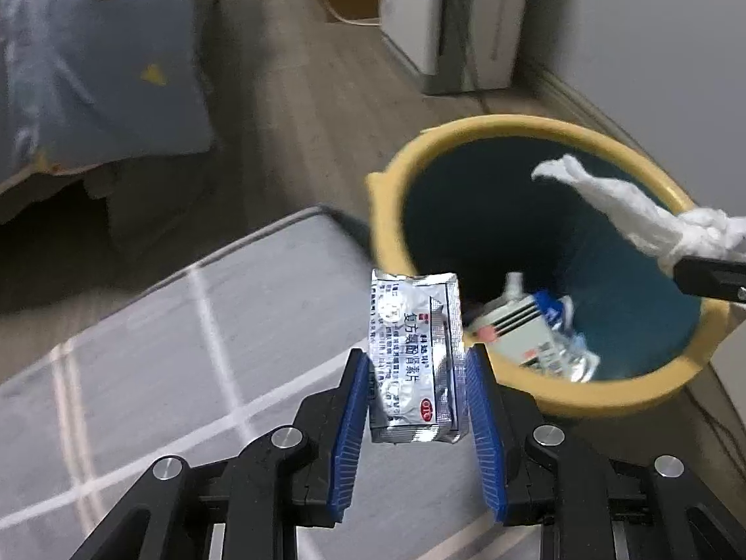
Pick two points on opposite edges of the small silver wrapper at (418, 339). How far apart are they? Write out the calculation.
True size ≈ 5.3 cm
Edge pixels: (418, 277), (418, 441)
Apparent size = 441 − 277 = 164 px
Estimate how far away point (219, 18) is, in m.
1.34
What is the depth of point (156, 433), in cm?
18.3
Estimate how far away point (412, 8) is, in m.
0.81
